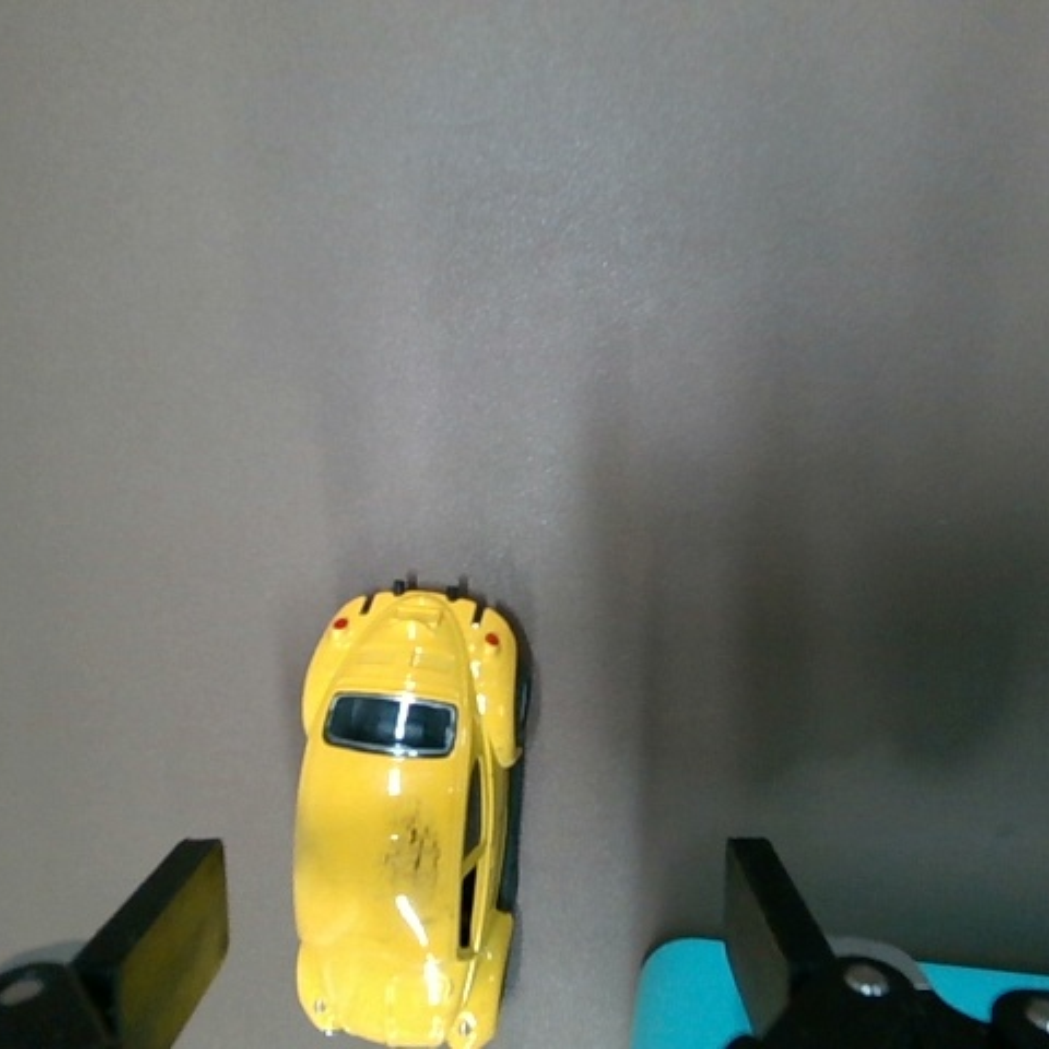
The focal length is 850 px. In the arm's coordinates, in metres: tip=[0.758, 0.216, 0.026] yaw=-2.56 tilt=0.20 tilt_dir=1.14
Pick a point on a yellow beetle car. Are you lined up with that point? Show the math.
Yellow beetle car: at (416, 700)
Where the gripper would land: (489, 827)
Gap right in the image ≈ -0.014 m
Gap up in the image ≈ 0.027 m
Image right, in the arm's axes = (cos(yaw), sin(yaw)) = (cos(-2.56), sin(-2.56)) = (-0.836, -0.549)
Image up, in the arm's axes = (-sin(yaw), cos(yaw)) = (0.549, -0.836)
Move = gap right × image right + gap up × image up = -0.014 × (-0.836, -0.549) + 0.027 × (0.549, -0.836) = (0.027, -0.015) m
New position = tip + move = (0.758, 0.216) + (0.027, -0.015) = (0.785, 0.201) m
Length of the move = √(0.027² + (-0.015)²) = 0.031 m
Lined up (within 0.02 m)? 0.031 ≥ 0.02, so no
